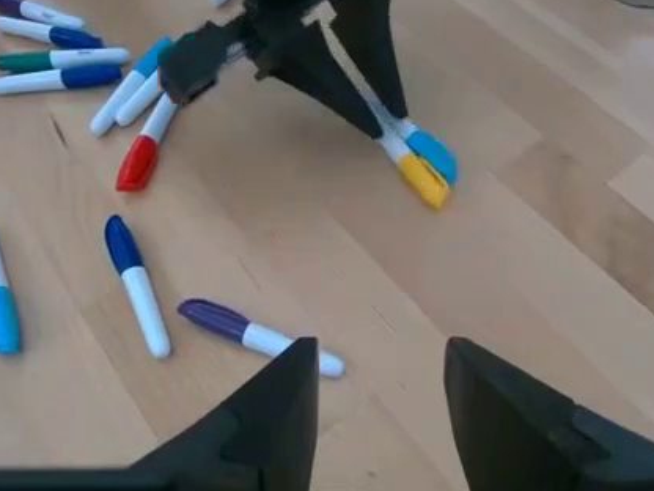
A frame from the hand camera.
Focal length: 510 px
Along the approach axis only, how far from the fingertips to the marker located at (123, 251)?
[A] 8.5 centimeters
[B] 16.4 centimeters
[B] 16.4 centimeters
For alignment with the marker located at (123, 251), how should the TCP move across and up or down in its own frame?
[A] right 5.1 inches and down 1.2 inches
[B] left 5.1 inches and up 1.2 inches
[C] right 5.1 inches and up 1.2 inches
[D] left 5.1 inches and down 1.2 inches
[D] left 5.1 inches and down 1.2 inches
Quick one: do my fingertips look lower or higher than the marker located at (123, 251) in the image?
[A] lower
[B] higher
[A] lower
